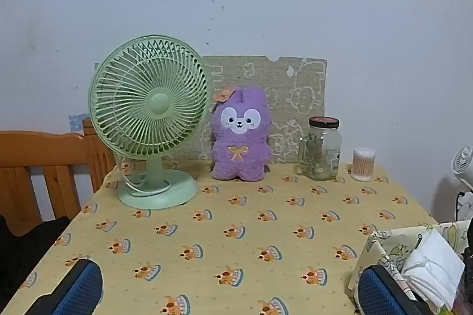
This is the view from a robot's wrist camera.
Given the purple plush toy and the table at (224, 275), return the one closer to the camera. Answer: table
I'd like the real length of the purple plush toy, please. In metres, please. Roughly is fine. Just the number. Answer: 0.22
Width of the purple plush toy greater than 0.06m? Return a boolean. Answer: true
How far does the camera sit from the green fan in metres? Roughly is fine. Just the number. Answer: 0.48
